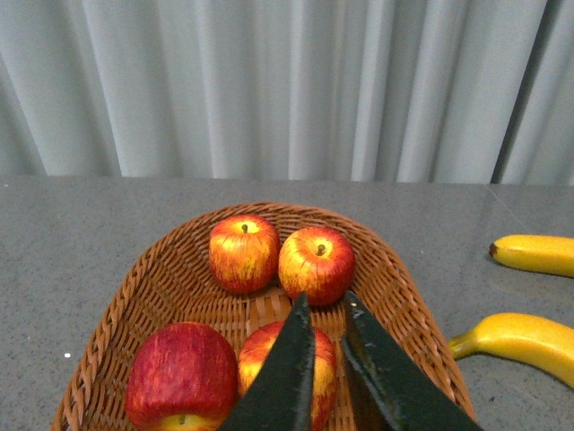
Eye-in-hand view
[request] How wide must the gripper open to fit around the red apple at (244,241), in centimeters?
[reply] about 6.5 cm
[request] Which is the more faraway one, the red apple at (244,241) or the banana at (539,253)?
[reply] the banana
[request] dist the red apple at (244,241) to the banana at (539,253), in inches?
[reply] about 13.0 in
